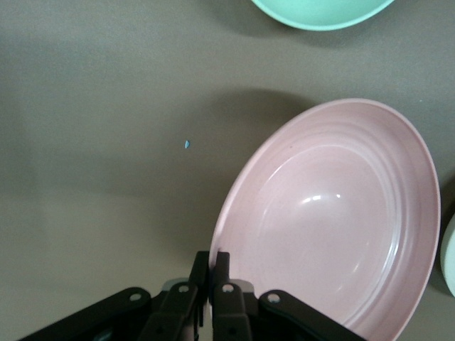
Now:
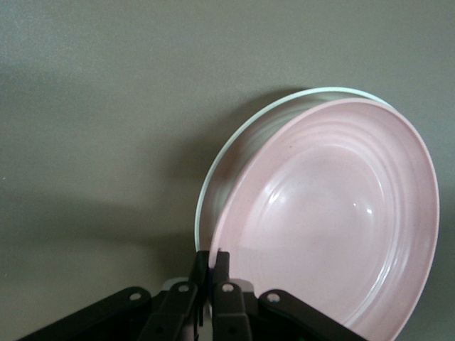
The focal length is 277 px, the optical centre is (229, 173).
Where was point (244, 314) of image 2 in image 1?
on the gripper
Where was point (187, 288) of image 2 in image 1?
on the gripper
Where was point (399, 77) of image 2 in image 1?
out of view
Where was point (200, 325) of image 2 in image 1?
on the gripper
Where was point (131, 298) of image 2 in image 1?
on the gripper
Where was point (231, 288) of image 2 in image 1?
on the gripper
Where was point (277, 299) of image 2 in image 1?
on the gripper
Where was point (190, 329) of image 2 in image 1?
on the gripper
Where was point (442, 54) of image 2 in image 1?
out of view
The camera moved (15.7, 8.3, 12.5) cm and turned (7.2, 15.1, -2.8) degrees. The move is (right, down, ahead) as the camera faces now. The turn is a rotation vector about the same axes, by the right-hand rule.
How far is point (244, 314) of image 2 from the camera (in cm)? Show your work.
Match in image 1: it moves with the camera, so can't triangulate
Estimated depth ≈ 9.5 cm
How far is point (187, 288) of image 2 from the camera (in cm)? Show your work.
Match in image 1: it moves with the camera, so can't triangulate
Estimated depth ≈ 11.7 cm
